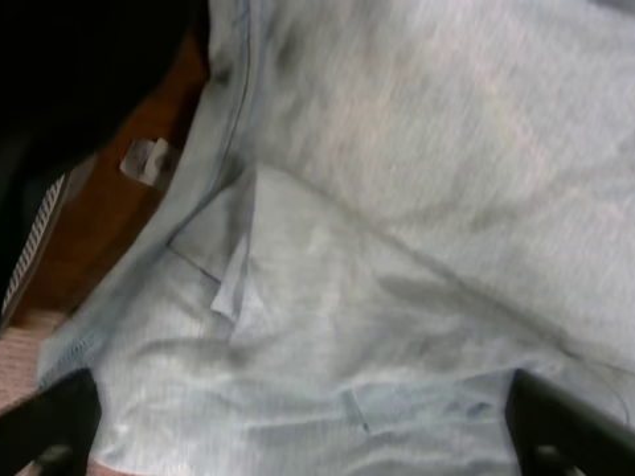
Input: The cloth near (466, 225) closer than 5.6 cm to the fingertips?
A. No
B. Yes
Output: A
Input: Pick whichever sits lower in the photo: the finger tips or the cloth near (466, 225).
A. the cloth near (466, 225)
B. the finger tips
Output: B
